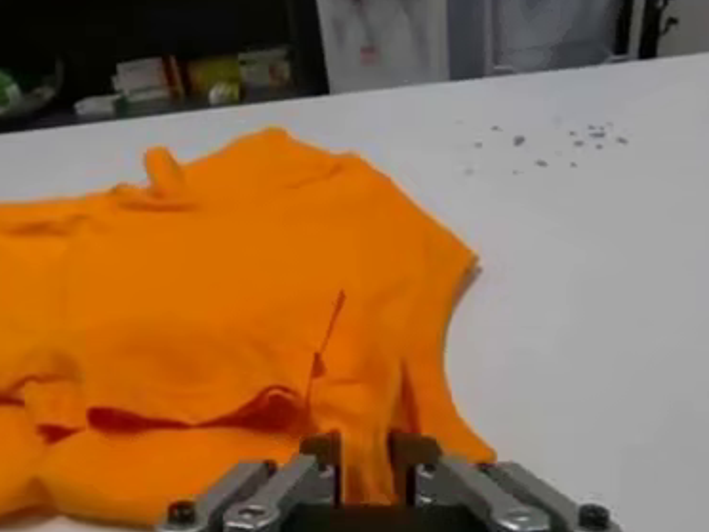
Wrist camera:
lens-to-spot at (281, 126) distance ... 56.9 cm
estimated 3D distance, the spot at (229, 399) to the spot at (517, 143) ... 30.3 cm
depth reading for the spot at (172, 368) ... 29.0 cm
